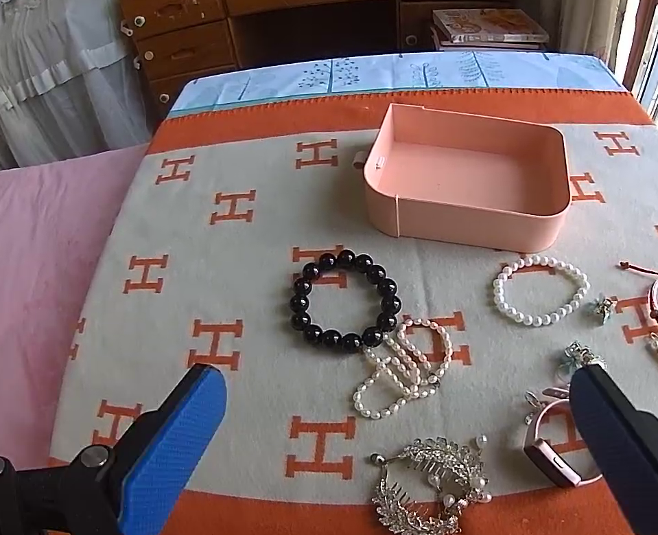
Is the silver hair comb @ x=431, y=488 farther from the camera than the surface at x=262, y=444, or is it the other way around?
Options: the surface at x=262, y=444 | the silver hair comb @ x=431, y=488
the surface at x=262, y=444
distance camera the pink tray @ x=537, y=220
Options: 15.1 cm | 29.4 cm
29.4 cm
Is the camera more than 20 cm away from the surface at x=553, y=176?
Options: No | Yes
Yes
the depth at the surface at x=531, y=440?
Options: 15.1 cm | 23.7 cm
23.7 cm
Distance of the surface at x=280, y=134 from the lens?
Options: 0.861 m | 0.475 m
0.475 m
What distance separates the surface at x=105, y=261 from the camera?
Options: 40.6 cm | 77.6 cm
40.6 cm
